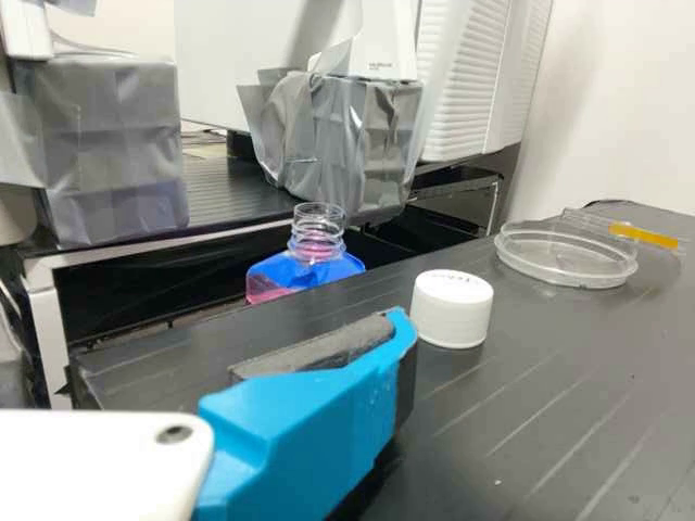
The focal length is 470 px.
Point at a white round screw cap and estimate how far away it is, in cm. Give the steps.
Position in the image: (451, 306)
Edges: (410, 303), (490, 315)
Size in the image = √((490 − 410)² + (315 − 303)²) = 81 px
Physical size ≈ 3.9 cm
Depth = focal length × physical size / size in the image = 470 × 3.9 / 81 = 22.6 cm
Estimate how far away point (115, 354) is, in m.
0.204
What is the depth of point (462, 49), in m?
0.446
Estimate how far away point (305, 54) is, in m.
0.510
